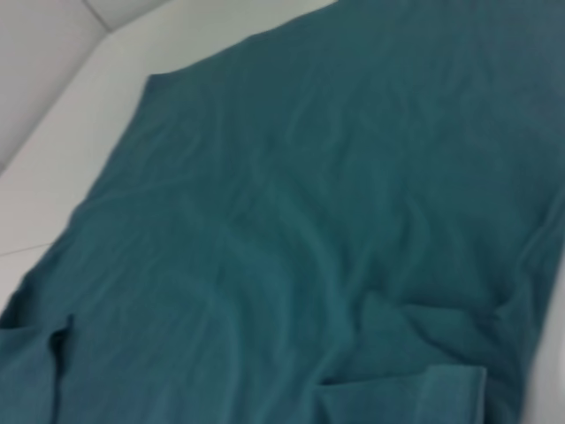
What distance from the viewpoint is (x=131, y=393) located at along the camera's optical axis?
1.214 feet

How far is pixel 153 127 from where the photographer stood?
668 millimetres

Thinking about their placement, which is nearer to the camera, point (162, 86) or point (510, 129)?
point (510, 129)

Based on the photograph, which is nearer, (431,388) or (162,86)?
(431,388)

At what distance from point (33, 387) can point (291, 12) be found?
498mm

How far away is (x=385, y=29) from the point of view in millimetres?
513

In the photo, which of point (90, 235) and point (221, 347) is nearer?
point (221, 347)

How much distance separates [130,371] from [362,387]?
189mm

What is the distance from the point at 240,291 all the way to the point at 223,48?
43.9 cm

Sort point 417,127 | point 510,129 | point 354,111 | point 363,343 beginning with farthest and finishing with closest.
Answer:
point 354,111 → point 417,127 → point 510,129 → point 363,343

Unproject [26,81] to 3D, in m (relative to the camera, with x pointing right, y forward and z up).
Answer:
(-0.465, 0.988, 0.236)

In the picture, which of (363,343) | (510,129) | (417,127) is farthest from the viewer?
(417,127)

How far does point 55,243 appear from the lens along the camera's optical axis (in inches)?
23.33

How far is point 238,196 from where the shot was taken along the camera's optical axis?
0.460 meters

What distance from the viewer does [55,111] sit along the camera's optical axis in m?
0.965

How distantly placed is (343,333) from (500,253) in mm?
95

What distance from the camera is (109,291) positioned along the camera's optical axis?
47.2 centimetres

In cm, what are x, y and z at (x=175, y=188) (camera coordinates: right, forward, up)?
(-10.6, 53.2, 2.3)

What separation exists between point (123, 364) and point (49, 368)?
0.269 ft

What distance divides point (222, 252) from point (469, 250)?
0.195 metres

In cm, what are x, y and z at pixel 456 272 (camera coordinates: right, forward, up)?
(9.4, 28.9, -3.2)

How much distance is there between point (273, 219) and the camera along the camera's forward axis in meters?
0.412

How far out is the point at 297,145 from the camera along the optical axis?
1.519 ft
